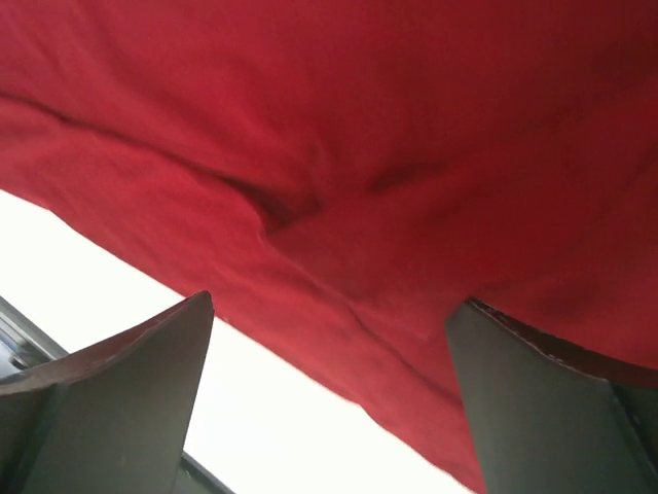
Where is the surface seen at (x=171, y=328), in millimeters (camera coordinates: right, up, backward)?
(-44, -21, -111)

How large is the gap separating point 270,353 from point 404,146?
0.519 feet

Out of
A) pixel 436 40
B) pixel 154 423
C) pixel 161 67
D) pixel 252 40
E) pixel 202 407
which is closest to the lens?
pixel 154 423

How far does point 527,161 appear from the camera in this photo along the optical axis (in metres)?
0.136

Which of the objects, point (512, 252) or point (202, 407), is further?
point (202, 407)

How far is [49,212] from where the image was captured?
13.44 inches

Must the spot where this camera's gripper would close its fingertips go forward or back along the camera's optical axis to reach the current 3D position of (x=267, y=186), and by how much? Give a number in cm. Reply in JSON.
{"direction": "forward", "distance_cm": 4.9}

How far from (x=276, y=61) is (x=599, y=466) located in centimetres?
16.9

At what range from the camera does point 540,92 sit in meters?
0.126

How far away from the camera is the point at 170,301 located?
29.2 cm

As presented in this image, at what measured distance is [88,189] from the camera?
288 millimetres

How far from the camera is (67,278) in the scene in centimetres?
37.4

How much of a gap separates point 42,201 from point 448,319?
0.352 meters

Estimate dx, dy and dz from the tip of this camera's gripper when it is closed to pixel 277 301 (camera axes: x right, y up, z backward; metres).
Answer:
(-0.029, -0.010, -0.080)

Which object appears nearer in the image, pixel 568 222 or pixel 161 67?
pixel 568 222

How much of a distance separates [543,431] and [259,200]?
161mm

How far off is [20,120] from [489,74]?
330 mm

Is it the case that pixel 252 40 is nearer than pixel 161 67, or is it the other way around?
pixel 252 40

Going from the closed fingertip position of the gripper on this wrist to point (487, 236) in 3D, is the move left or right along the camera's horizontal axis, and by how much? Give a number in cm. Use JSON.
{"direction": "right", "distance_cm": 6.1}

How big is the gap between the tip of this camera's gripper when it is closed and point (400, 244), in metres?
0.044

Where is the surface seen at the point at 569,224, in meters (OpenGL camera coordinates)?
(0.082, 0.009, -0.136)

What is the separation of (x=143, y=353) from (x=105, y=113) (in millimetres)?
206

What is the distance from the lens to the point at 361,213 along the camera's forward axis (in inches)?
6.92

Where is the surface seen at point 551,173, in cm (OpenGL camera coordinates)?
(7.4, 2.6, -13.3)

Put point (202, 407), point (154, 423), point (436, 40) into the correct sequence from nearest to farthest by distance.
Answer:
point (154, 423) → point (436, 40) → point (202, 407)

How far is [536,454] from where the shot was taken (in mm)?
83

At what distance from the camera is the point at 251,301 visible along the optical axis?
0.795 ft
